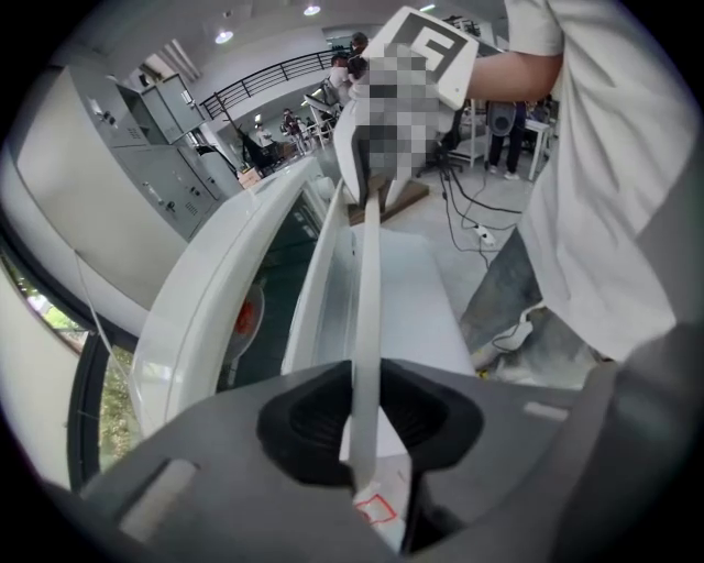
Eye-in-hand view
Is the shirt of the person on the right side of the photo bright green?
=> No, it's white.
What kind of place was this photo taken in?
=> It was taken in a large indoor workspace with lockers, equipment and people in the background.
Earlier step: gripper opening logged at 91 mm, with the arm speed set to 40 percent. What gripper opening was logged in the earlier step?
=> 91 mm
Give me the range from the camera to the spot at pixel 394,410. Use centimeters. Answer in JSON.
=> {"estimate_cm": 7.5}
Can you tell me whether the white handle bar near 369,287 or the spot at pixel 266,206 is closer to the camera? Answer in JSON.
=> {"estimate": "white handle bar near 369,287"}
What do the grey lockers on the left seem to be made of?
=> Painted metal
